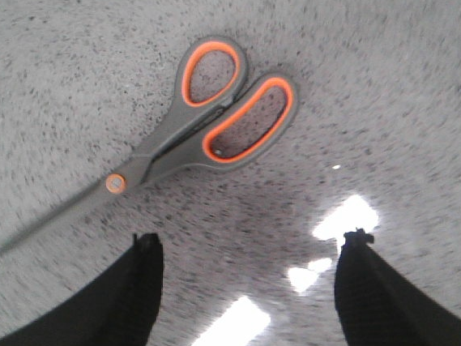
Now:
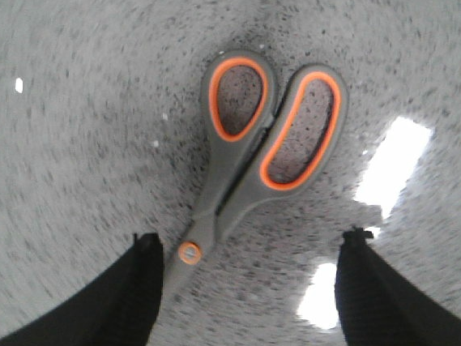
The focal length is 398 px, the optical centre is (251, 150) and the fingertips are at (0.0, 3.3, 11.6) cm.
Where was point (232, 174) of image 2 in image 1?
[179, 133]
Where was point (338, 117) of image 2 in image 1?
[283, 120]
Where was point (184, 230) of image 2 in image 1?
[119, 165]
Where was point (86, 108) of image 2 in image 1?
[81, 34]
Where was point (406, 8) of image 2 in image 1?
[367, 59]
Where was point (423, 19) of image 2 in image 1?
[377, 72]
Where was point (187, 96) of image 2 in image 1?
[170, 59]
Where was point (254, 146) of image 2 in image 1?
[208, 119]
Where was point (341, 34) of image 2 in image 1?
[311, 59]
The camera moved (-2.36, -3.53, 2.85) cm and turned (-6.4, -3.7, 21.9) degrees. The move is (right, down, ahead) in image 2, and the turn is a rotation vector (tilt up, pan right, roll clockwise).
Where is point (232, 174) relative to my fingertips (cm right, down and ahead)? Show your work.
Same point in image 1: (179, 133)
Lens distortion: small
Without the rotation = (179, 133) rotated by (6.4, 3.7, -21.9) degrees = (195, 113)
Shift in y = 113 - 174 = -61 px
Pixels from centre = 113 - 150 = -37 px
Depth = (focal length * move down - pixels from centre * move ahead) / shift = (398 * (-3.53) - (-37) * 2.85) / (-61) = (-1404.94 - (-105.45)) / (-61) = -1299.49 / (-61) = 21.3 cm
Right of the camera = (x - centre x) * depth / focal length = (232 - 251) * 21.3 / 398 = -1.0 cm
Down from the camera = (y - centre y) * depth / focal length = (174 - 150) * 21.3 / 398 = 1.3 cm
From the fingertips = (right, down, depth) - fingertips = (-1.0, 1.3, 21.3) - (0.0, 3.3, 11.6) = (-1.0, -2.0, 9.7) cm
Between the fingers? no
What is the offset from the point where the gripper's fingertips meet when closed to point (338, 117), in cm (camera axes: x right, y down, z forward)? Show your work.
Same point in image 1: (283, 120)
Lens distortion: small
Without the rotation = (283, 120) rotated by (6.4, 3.7, -21.9) degrees = (287, 60)
Shift in y = 60 - 117 = -57 px
Pixels from centre = 60 - 150 = -90 px
Depth = (focal length * move down - pixels from centre * move ahead) / shift = (398 * (-3.53) - (-90) * 2.85) / (-57) = (-1404.94 - (-256.5)) / (-57) = -1148.44 / (-57) = 20.1 cm
Right of the camera = (x - centre x) * depth / focal length = (338 - 251) * 20.1 / 398 = 4.4 cm
Down from the camera = (y - centre y) * depth / focal length = (117 - 150) * 20.1 / 398 = -1.7 cm
From the fingertips = (right, down, depth) - fingertips = (4.4, -1.7, 20.1) - (0.0, 3.3, 11.6) = (4.4, -5.0, 8.5) cm
Between the fingers? no
